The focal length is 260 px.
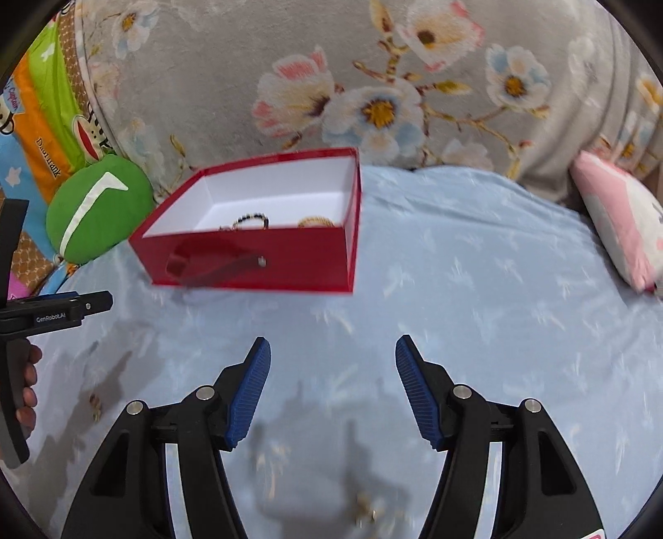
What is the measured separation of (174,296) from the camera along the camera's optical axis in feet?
1.04

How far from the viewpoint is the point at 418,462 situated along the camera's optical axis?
0.488ft

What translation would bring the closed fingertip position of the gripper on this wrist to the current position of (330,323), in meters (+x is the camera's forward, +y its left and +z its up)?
(0.136, 0.004, -0.010)

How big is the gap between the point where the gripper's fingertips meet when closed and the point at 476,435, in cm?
8.5

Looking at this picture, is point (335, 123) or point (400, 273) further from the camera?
point (335, 123)

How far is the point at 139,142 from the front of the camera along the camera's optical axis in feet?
1.51

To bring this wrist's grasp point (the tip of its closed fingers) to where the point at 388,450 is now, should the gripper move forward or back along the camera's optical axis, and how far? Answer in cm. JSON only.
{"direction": "forward", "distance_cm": 3.2}

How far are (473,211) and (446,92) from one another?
251mm

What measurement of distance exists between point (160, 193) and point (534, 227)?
0.93m

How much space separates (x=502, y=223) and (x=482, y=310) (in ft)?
0.74

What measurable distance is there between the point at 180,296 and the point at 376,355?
274 mm

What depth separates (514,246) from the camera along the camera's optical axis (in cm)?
34.4

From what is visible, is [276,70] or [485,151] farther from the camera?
[485,151]

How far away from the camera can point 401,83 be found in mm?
373

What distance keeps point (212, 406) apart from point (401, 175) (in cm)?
50.6

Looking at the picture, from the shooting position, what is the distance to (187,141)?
18.80 inches

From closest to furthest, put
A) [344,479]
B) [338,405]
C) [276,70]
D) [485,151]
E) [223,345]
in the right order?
[344,479] → [338,405] → [223,345] → [276,70] → [485,151]

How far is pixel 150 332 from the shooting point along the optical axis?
267 millimetres

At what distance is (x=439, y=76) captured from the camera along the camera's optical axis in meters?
0.35

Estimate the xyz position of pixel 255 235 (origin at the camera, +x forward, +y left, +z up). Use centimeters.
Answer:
(25.6, 8.0, 4.5)

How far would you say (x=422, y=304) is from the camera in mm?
274

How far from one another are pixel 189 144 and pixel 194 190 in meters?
0.17

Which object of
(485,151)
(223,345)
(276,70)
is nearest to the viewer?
(223,345)

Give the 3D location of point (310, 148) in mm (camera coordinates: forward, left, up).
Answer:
(510, 51, 285)

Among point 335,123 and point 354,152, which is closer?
point 354,152

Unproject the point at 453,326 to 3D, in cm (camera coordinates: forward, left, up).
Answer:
(24.5, -12.5, -5.0)

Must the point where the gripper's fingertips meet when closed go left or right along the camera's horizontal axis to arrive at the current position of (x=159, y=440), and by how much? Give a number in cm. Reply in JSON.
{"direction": "left", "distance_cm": 5.7}
